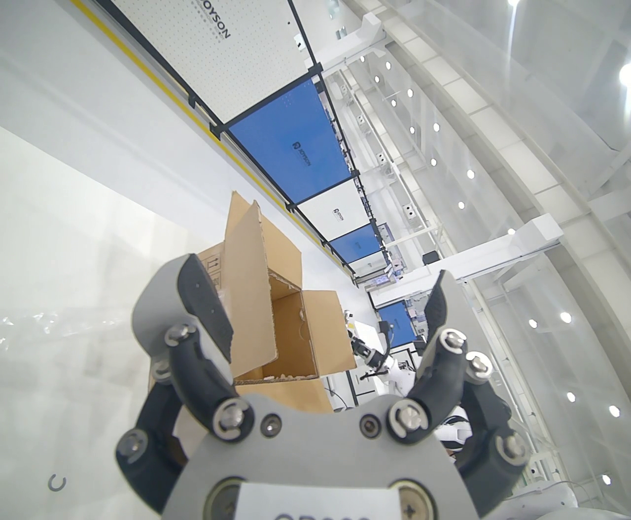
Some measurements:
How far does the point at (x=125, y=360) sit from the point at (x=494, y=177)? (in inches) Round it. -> The point at (x=494, y=177) and the point at (x=125, y=360) sit about 271 in from each other.
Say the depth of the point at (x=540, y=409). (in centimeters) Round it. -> Relative to the camera, the point at (x=540, y=409) sits at a depth of 541 cm.
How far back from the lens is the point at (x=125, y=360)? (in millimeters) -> From where the picture was taken, the point at (x=125, y=360) is about 341 mm away.
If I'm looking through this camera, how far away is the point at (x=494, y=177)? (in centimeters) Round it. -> The estimated depth of the point at (x=494, y=177) from the camera is 531 cm.
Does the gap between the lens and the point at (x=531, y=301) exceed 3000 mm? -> Yes
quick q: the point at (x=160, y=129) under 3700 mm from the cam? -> Yes
